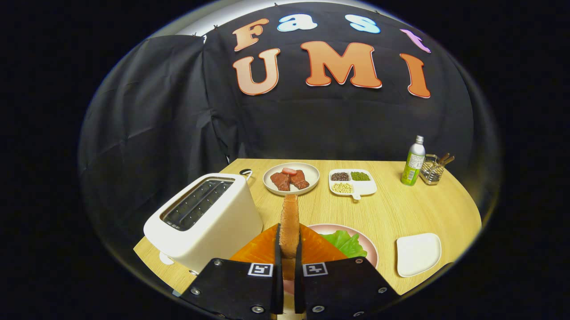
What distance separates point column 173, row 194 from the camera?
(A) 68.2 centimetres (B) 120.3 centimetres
(A)
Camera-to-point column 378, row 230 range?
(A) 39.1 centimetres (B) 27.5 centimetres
(B)
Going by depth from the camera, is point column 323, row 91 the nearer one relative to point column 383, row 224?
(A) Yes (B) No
(B)
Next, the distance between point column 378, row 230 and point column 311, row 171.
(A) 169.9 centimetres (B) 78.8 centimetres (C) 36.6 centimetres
(C)
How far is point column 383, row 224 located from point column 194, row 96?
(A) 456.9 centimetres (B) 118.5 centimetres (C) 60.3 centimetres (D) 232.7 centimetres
(B)
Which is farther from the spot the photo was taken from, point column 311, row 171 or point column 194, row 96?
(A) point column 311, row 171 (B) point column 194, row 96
(B)
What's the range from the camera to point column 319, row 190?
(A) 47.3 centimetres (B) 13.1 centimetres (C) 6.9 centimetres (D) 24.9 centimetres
(A)
